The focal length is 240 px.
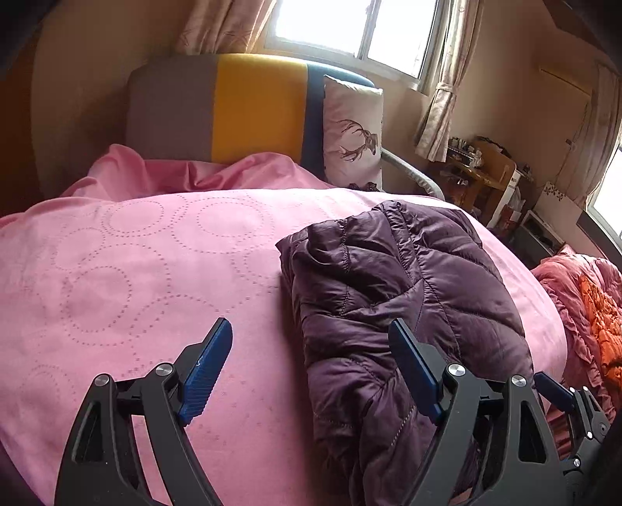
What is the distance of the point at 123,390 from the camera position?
61 millimetres

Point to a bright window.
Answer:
[350,27]

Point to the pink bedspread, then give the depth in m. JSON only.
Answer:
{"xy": [136, 265], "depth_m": 0.258}

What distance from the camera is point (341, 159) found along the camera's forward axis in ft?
3.34

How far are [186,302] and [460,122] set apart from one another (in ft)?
8.11

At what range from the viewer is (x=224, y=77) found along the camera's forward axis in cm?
75.1

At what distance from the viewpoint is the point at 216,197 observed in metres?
0.41

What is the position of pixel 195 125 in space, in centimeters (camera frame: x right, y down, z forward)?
(-47.9, -56.8, 80.5)

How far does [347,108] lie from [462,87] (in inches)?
60.33

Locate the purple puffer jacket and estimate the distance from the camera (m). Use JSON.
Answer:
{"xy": [388, 280], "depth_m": 0.170}

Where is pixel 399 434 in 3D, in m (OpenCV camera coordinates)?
(0.047, 0.092, 0.099)

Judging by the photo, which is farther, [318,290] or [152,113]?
[152,113]

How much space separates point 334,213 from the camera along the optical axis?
440mm

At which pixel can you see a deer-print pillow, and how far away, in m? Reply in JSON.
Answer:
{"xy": [353, 132], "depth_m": 0.965}

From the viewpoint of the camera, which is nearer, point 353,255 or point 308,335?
point 308,335

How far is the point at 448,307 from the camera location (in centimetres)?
16.2

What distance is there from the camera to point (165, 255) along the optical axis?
0.931ft

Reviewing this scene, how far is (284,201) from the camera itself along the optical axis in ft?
1.46

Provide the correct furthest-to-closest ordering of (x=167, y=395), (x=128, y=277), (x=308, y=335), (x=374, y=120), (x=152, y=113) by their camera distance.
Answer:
(x=374, y=120)
(x=152, y=113)
(x=128, y=277)
(x=308, y=335)
(x=167, y=395)

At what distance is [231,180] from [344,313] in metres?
0.85

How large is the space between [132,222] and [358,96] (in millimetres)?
1037
